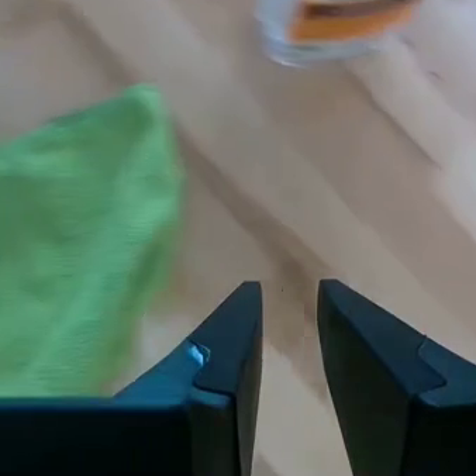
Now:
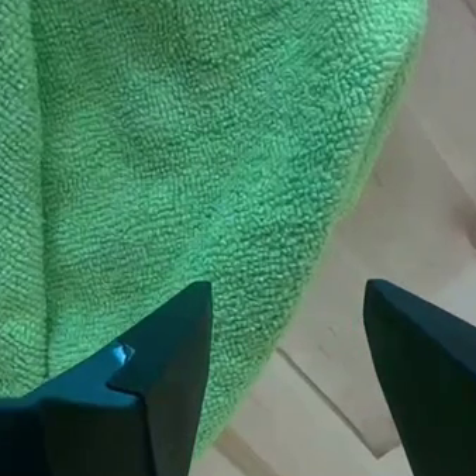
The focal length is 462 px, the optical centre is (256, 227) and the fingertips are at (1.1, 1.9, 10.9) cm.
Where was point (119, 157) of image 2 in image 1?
[21, 291]
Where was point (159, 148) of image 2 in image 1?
[43, 286]
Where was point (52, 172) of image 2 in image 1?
out of view
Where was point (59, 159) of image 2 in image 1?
out of view
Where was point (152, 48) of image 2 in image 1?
[43, 233]
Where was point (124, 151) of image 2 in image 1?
[25, 288]
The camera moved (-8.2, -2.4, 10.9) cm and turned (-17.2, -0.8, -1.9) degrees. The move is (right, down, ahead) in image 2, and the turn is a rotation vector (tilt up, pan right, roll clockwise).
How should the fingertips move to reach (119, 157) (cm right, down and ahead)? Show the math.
In image 1: (21, 291)
Lens distortion: small
Without the rotation = (21, 291) rotated by (17.2, 0.8, 1.9) degrees = (28, 144)
Disparity in x = 28 - 119 = -91 px
Pixels from centre = 28 - 256 = -228 px
Depth = (focal length * move right - pixels from centre * move ahead) / disparity = (462 * (-8.2) - (-228) * 10.9) / (-91) = (-3788.4 - (-2485.2)) / (-91) = -1303.2 / (-91) = 14.3 cm
Right of the camera = (x - centre x) * depth / focal length = (119 - 256) * 14.3 / 462 = -4.2 cm
Down from the camera = (y - centre y) * depth / focal length = (157 - 227) * 14.3 / 462 = -2.2 cm
From the fingertips = (right, down, depth) - fingertips = (-4.2, -2.2, 14.3) - (1.1, 1.9, 10.9) = (-5.3, -4.1, 3.4) cm
Would the fingertips close on that exact spot? no
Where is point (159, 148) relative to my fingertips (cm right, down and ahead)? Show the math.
In image 1: (43, 286)
Lens distortion: small
Without the rotation = (43, 286) rotated by (17.2, 0.8, 1.9) degrees = (49, 139)
Disparity in x = 49 - 159 = -110 px
Pixels from centre = 49 - 256 = -207 px
Depth = (focal length * move right - pixels from centre * move ahead) / disparity = (462 * (-8.2) - (-207) * 10.9) / (-110) = (-3788.4 - (-2256.3)) / (-110) = -1532.1 / (-110) = 13.9 cm
Right of the camera = (x - centre x) * depth / focal length = (159 - 256) * 13.9 / 462 = -2.9 cm
Down from the camera = (y - centre y) * depth / focal length = (148 - 227) * 13.9 / 462 = -2.4 cm
From the fingertips = (right, down, depth) - fingertips = (-2.9, -2.4, 13.9) - (1.1, 1.9, 10.9) = (-4.0, -4.3, 3.0) cm
Would the fingertips close on that exact spot? no
